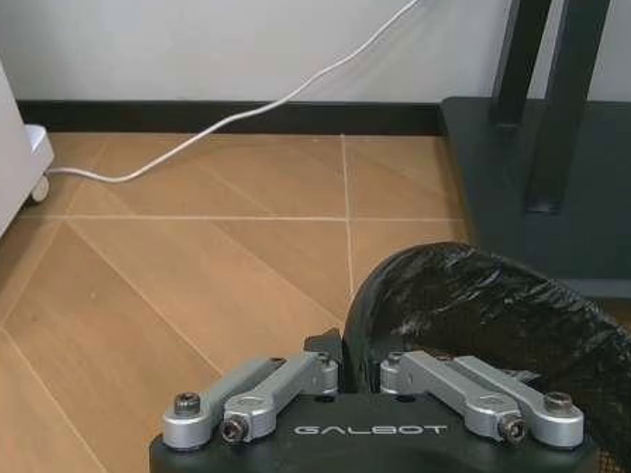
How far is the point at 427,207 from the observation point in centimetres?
81.6

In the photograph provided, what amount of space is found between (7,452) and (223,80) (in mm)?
618

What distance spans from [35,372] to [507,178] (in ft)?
1.975

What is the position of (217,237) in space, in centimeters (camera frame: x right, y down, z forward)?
(-13.3, 0.1, 76.5)

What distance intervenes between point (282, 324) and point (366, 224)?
21.5cm

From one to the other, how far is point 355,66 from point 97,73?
425 mm

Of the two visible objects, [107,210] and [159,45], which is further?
[159,45]

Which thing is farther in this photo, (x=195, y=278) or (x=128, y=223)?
(x=128, y=223)

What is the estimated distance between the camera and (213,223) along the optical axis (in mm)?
786

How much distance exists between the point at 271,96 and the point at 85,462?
2.044ft

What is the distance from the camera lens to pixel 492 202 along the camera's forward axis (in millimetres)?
678

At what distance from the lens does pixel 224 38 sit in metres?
0.868

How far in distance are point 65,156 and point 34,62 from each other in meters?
0.160

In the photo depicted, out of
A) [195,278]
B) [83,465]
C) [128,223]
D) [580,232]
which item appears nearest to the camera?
[83,465]

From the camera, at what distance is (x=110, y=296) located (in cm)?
67.9

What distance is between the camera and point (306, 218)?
31.31 inches

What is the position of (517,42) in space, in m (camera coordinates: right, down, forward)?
(0.275, -0.263, 0.738)

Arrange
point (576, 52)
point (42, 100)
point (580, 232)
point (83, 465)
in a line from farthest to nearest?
point (42, 100) → point (580, 232) → point (576, 52) → point (83, 465)

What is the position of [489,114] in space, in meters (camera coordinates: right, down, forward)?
(0.265, -0.186, 0.834)

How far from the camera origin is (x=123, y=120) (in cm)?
95.6

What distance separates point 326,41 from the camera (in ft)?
2.849

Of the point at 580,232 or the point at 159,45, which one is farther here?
the point at 159,45

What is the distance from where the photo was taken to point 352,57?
88.3 centimetres
